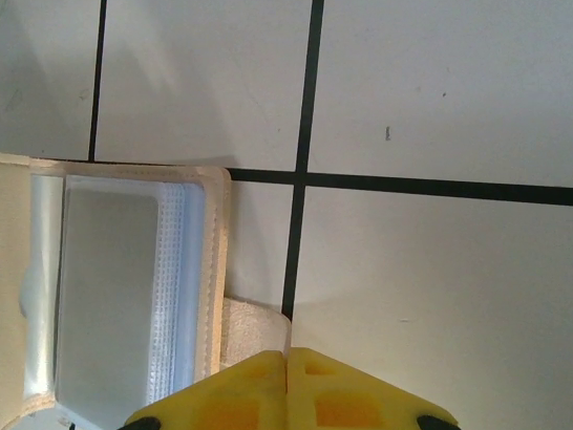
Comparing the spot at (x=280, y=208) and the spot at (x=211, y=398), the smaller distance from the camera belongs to the spot at (x=211, y=398).
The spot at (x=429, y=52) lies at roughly 0.105 m from the camera.
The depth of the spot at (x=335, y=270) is 0.116 m.
